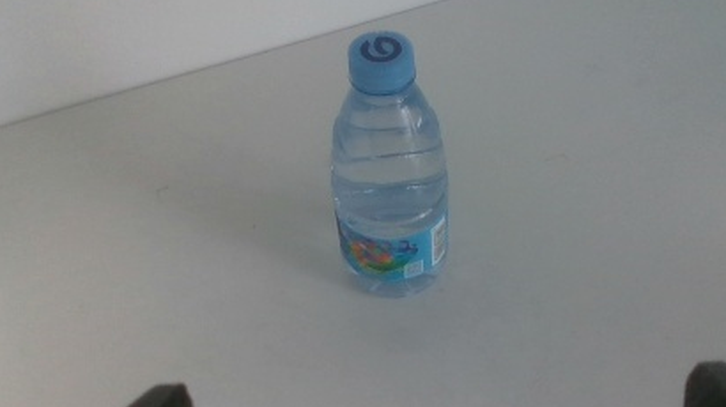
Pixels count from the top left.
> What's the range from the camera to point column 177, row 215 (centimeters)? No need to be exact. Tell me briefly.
The depth of point column 177, row 215 is 54 cm.
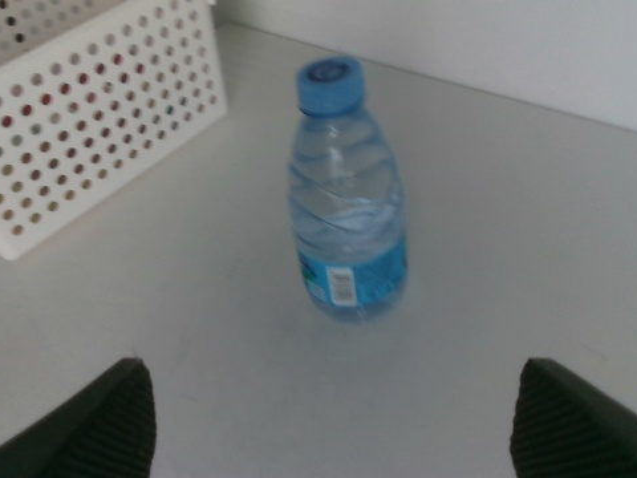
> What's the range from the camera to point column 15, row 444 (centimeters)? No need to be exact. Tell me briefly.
The depth of point column 15, row 444 is 8 cm.
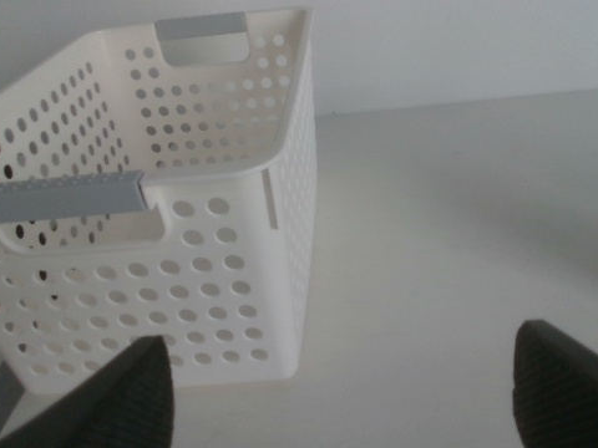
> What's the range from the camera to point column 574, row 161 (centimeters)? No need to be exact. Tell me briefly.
The depth of point column 574, row 161 is 46 cm.
